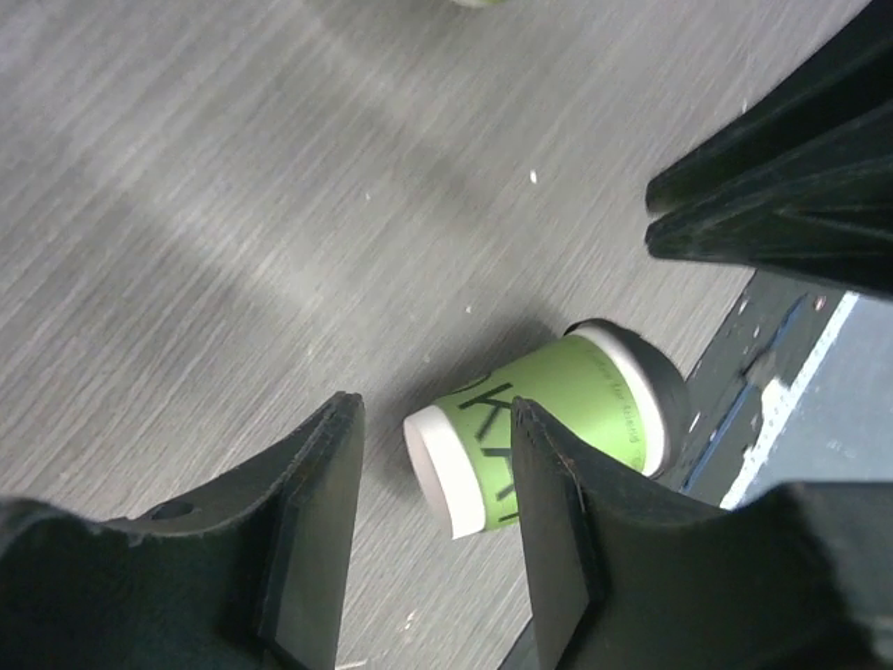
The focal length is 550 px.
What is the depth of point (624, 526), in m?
0.058
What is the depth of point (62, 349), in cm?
20.6
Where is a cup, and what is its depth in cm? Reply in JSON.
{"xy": [600, 377], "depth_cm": 24.8}
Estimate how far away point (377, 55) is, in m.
0.246
